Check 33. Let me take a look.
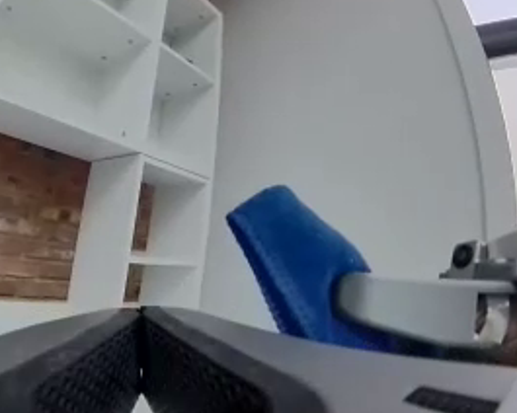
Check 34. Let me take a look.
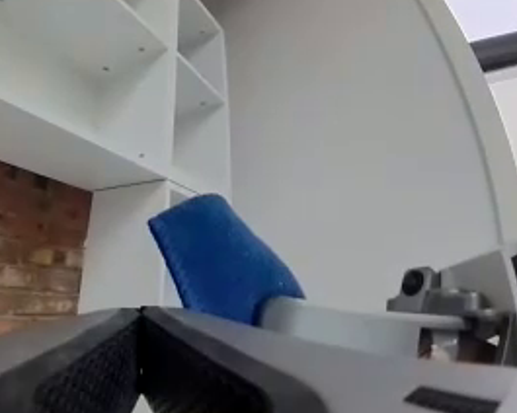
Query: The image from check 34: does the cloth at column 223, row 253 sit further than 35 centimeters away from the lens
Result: no
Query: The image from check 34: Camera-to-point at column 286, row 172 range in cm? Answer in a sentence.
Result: In camera coordinates, the point at column 286, row 172 has a depth of 112.2 centimeters.
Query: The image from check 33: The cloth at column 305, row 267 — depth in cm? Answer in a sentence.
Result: The cloth at column 305, row 267 lies at roughly 15.7 centimeters from the camera.
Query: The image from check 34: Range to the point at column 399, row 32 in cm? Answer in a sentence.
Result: The distance from the camera to the point at column 399, row 32 is 107.9 centimeters.
